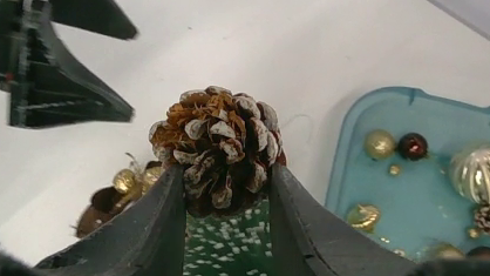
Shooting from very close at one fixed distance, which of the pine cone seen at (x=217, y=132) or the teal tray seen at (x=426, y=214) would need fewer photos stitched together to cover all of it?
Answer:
The pine cone.
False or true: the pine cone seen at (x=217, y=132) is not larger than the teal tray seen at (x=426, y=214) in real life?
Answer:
True.
